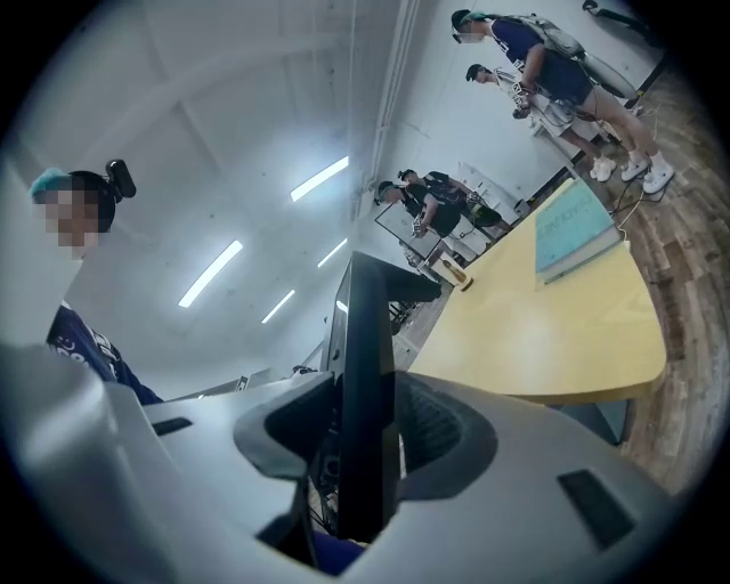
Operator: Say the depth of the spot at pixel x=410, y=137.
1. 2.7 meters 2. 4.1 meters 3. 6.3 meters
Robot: 1.
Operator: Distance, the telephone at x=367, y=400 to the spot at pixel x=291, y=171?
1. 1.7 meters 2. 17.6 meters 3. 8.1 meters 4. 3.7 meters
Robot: 4.
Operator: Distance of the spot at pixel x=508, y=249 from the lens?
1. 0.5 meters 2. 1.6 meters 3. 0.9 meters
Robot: 1.
